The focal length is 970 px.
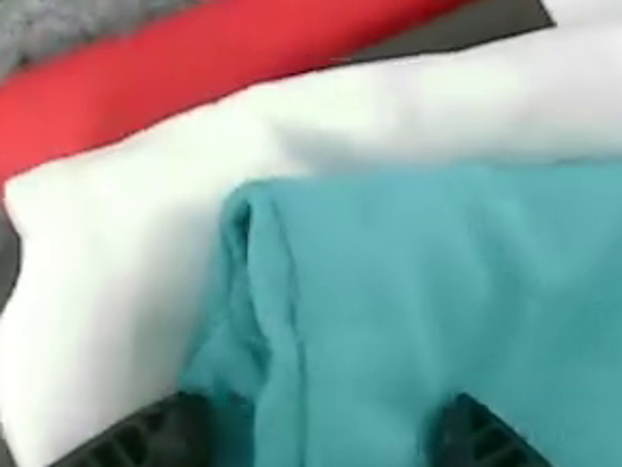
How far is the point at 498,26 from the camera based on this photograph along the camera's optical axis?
5.79 inches

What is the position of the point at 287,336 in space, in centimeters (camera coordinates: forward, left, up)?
(12.7, 0.3, -1.4)

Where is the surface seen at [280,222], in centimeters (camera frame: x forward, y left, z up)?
(12.7, 0.4, 0.1)

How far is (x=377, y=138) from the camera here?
13.6 centimetres

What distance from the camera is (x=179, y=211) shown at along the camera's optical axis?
13.4 cm

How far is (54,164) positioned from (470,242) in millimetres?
58

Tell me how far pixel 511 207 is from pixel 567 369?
0.081ft

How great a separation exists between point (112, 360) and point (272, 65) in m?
0.051

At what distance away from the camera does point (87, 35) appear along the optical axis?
0.548ft

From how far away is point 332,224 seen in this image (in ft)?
0.420

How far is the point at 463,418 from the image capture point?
12.6 centimetres

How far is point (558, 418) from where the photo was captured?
5.43 inches

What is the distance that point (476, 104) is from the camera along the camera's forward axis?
14.0 centimetres

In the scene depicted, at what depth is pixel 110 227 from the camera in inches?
5.19

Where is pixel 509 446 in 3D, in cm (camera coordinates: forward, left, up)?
(11.7, -2.4, -2.6)

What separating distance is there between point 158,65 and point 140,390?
49 mm

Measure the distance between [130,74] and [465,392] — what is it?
68mm
